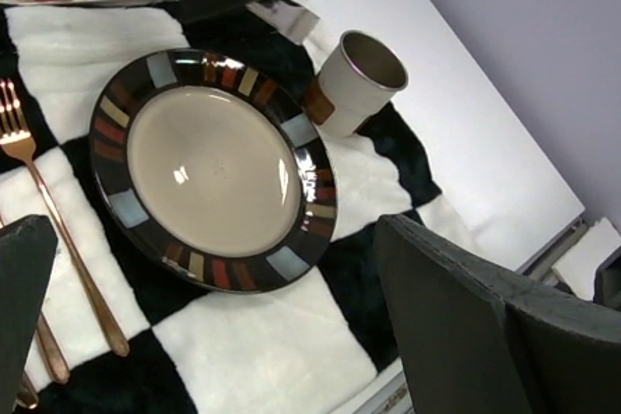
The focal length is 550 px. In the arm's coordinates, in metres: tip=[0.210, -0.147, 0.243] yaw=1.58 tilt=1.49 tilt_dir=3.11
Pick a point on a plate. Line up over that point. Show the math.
Plate: at (202, 270)
Spot straight below the gripper: (48, 390)
Error right in the picture ≈ 0.090 m
Error up in the picture ≈ 0.087 m
Picture right, in the arm's axes = (cos(yaw), sin(yaw)) = (cos(1.58), sin(1.58)) = (-0.009, 1.000)
Picture up, in the arm's axes = (-sin(yaw), cos(yaw)) = (-1.000, -0.009)
Move = error right × picture right + error up × picture up = 0.090 × (-0.009, 1.000) + 0.087 × (-1.000, -0.009) = (-0.088, 0.089) m
Target = tip + move = (0.210, -0.147) + (-0.088, 0.089) = (0.122, -0.058) m
Length of the move = √((-0.088)² + 0.089²) = 0.125 m
Lined up already (within 0.02 m)? 0.125 ≥ 0.02, so no
